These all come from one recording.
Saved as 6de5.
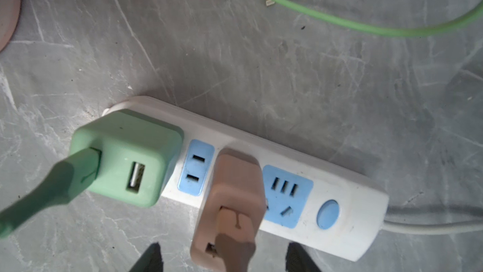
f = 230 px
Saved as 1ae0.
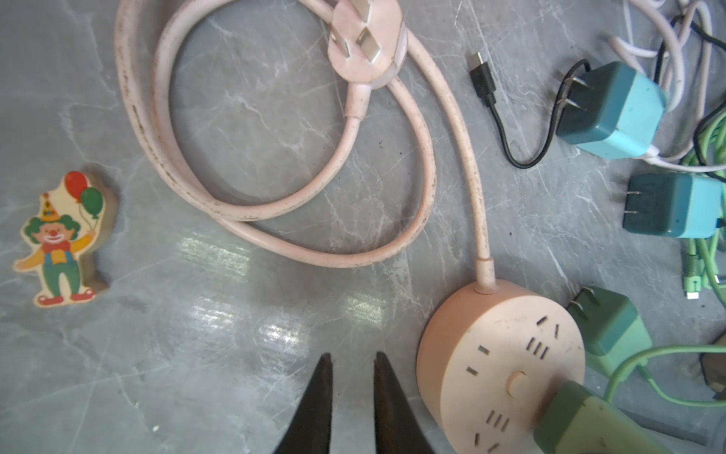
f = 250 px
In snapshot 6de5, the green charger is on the left.
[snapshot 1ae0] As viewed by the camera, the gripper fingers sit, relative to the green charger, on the left.
